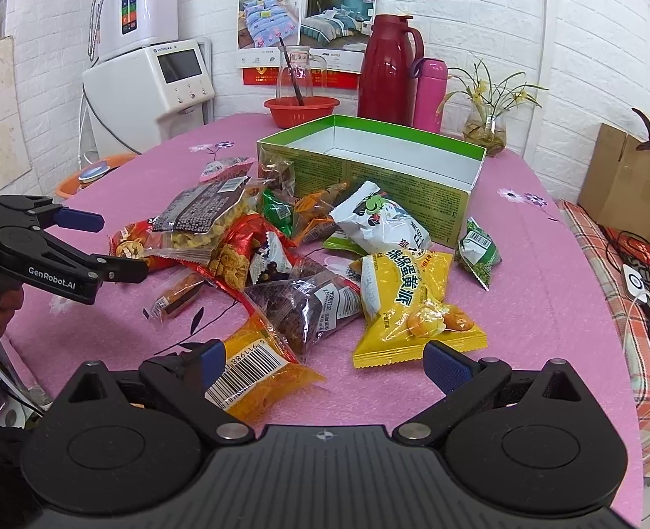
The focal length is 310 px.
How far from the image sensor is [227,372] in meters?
0.156

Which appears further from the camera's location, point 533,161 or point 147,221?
point 533,161

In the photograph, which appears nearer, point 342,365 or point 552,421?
point 552,421

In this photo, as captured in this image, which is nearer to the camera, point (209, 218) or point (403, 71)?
point (209, 218)

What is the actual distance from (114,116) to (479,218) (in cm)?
104.7

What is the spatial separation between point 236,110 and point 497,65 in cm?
77.9

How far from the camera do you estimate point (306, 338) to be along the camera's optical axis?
0.194m

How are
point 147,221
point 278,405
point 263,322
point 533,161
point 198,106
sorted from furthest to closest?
point 198,106 → point 533,161 → point 147,221 → point 263,322 → point 278,405

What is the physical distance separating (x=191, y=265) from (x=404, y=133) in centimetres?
39.5

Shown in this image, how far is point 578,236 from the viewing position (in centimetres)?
52.3

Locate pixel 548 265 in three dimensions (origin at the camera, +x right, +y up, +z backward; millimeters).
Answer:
(264, -1, -299)

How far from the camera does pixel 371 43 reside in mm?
577

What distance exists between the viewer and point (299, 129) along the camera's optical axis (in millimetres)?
451

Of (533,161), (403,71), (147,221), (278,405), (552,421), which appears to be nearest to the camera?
(552,421)

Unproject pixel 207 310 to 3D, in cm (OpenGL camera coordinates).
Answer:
(-9.9, -3.8, -24.7)

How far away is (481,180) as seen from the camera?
486 mm

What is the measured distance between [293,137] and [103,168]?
0.665 m

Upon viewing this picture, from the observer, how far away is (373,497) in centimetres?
3.9

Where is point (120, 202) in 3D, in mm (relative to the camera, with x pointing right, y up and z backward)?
(-326, 99, -411)

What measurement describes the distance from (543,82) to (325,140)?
1.941 ft

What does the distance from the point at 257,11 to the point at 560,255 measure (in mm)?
918

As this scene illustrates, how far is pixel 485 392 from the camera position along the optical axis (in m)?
0.068

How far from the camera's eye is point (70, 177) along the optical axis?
2.300ft
